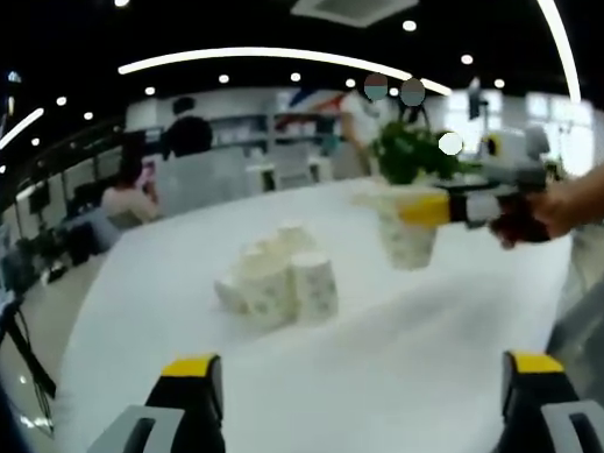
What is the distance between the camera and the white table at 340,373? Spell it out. twenty-two centimetres
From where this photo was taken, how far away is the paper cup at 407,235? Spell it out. twenty-four centimetres
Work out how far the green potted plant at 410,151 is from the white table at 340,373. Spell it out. sixty-nine centimetres
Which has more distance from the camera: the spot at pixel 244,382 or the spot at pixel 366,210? the spot at pixel 366,210
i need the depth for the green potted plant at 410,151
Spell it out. seventy centimetres
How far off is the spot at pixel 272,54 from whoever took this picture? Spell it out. three hundred eighteen centimetres
